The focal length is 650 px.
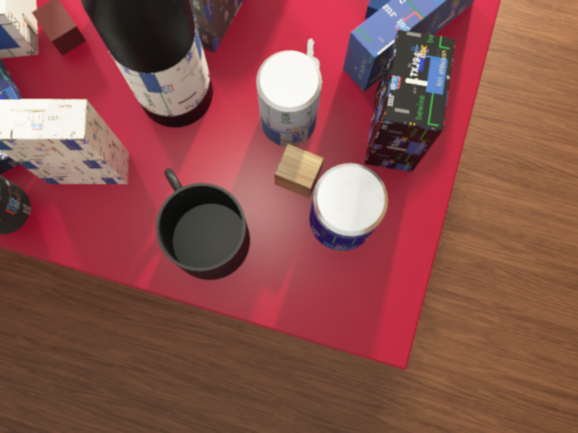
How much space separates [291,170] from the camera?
70.8 centimetres

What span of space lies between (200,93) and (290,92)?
0.396 feet

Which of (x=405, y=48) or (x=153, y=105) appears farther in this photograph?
(x=153, y=105)

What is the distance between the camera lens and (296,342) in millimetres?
1434

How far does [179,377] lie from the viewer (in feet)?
4.65

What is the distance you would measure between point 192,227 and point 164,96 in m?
0.15

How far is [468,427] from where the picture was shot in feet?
4.60

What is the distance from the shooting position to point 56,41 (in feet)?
2.46

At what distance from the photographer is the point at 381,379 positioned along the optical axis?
142.0 cm

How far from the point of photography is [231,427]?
55.01 inches

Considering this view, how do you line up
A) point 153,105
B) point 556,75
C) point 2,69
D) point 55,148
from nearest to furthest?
point 55,148 → point 153,105 → point 2,69 → point 556,75

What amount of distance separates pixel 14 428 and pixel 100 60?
96.2cm

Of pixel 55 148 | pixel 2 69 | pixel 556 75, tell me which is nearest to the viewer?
pixel 55 148

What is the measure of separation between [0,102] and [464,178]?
3.744 feet

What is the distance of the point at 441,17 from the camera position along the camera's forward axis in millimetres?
743

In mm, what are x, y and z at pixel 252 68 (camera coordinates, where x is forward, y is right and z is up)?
(781, -44, 180)

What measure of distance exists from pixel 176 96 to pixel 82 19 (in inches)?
8.34

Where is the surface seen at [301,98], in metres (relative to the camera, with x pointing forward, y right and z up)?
(0.644, 0.012, 0.118)

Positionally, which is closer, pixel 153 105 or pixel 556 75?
pixel 153 105

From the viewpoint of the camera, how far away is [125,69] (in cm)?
61.7

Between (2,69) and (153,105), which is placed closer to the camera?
(153,105)

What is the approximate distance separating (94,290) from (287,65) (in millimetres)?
968

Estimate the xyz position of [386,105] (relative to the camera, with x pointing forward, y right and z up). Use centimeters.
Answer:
(61.3, 9.2, 10.5)
